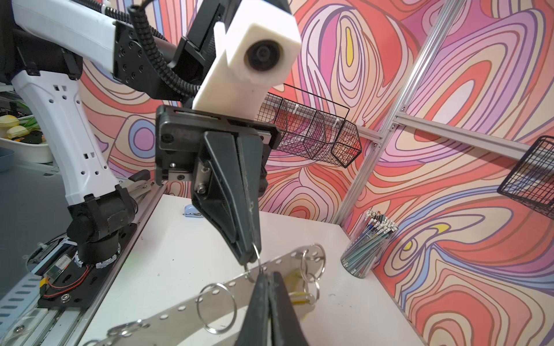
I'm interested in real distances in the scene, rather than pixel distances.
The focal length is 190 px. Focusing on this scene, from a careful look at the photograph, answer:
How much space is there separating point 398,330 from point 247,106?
63.3 centimetres

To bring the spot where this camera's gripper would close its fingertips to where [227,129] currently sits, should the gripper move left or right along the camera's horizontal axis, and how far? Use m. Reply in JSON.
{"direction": "left", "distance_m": 0.027}

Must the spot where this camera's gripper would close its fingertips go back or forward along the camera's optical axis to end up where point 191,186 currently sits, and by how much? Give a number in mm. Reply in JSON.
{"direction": "forward", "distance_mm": 69}

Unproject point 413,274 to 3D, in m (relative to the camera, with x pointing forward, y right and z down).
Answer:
(0.561, 0.429, 0.277)

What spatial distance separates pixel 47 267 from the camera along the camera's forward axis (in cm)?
35.0

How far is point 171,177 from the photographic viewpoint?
0.543 feet

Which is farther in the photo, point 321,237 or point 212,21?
point 321,237

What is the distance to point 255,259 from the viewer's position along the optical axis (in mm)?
111

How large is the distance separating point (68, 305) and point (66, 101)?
308mm

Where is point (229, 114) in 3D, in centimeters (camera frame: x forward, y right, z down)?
(15.8, -3.0, -4.4)

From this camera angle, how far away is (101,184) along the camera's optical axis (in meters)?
0.340

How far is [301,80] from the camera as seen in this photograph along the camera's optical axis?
627 millimetres

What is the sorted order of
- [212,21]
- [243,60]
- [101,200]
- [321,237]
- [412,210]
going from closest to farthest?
[243,60]
[212,21]
[101,200]
[412,210]
[321,237]

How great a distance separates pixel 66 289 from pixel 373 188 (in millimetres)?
887

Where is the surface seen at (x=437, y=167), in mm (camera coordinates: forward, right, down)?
(566, 504, -15)

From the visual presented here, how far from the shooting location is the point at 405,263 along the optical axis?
58.7cm

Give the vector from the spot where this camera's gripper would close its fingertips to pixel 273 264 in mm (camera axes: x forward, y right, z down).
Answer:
(21, 6, 1)

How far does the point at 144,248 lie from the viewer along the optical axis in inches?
17.79

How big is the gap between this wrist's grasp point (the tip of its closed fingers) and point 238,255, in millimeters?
26

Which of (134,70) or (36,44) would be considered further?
(36,44)

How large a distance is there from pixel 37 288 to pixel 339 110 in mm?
834

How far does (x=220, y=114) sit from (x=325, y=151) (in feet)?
2.002

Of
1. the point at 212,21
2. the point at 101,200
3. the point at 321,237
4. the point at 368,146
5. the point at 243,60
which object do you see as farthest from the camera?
the point at 368,146

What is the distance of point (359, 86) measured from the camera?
66.6 cm

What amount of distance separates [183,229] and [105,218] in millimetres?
224

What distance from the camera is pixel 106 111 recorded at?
57.1 cm

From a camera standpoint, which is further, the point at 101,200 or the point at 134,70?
the point at 101,200
